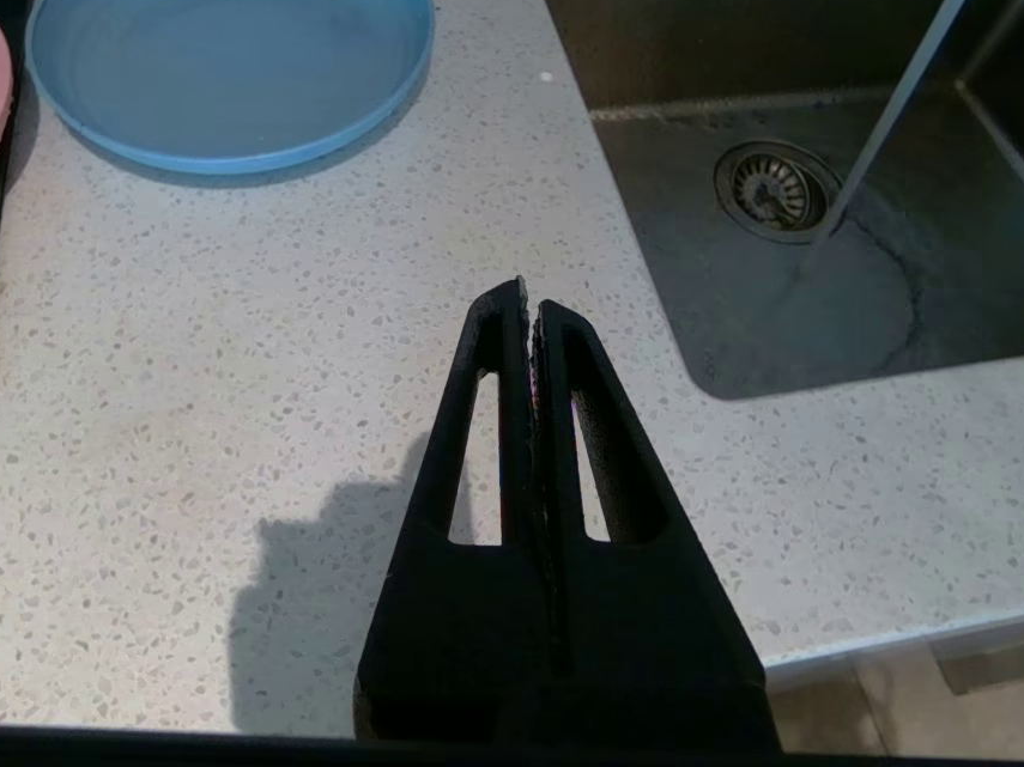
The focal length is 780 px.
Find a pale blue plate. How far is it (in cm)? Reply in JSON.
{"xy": [230, 32], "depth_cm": 40.7}
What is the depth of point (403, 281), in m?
0.330
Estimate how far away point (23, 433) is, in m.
0.285
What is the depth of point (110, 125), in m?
0.358
